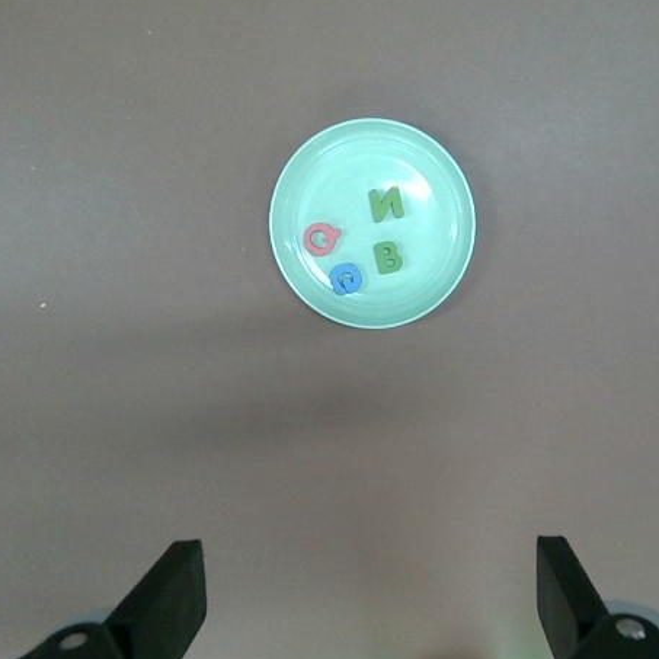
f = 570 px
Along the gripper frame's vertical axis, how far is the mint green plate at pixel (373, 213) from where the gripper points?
14.1 centimetres up
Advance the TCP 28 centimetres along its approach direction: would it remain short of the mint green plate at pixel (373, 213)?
yes
